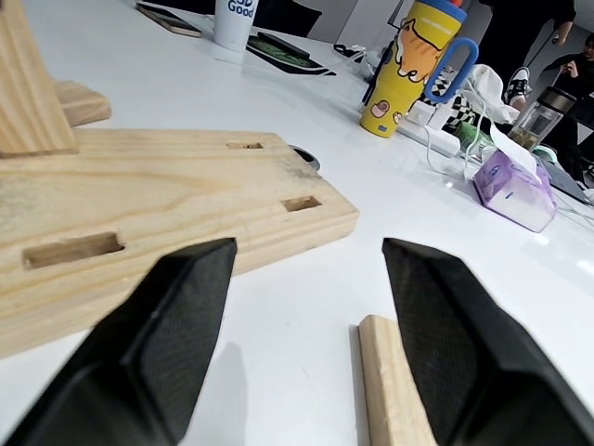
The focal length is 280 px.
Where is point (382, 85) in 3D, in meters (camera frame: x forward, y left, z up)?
(0.492, -0.139, 0.260)

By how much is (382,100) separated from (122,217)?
0.480 meters

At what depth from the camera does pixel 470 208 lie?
416mm

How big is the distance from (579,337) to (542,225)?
0.229m

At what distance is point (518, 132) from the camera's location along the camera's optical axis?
0.634 meters

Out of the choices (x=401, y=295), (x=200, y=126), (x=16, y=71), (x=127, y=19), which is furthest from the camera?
(x=127, y=19)

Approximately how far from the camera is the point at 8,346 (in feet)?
0.345

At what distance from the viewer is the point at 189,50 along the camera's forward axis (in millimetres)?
490

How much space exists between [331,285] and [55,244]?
152 mm

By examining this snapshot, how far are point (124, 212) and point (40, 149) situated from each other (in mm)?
62

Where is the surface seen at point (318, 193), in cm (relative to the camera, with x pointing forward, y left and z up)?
(23.7, -1.4, 3.5)

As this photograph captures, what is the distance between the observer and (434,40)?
0.430 meters

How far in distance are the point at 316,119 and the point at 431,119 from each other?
302 millimetres

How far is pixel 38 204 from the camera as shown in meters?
0.134

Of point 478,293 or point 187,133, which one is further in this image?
point 187,133

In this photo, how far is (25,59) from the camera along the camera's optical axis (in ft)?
0.436

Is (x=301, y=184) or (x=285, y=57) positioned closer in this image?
(x=301, y=184)

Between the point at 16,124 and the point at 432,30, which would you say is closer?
the point at 16,124

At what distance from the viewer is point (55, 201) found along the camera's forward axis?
0.456ft

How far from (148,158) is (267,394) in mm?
164

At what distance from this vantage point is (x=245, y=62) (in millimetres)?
571

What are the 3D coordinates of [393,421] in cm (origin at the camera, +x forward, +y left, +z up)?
(12.3, -4.0, -8.1)

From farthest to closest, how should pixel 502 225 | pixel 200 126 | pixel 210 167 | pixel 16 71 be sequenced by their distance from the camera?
pixel 502 225 → pixel 200 126 → pixel 210 167 → pixel 16 71
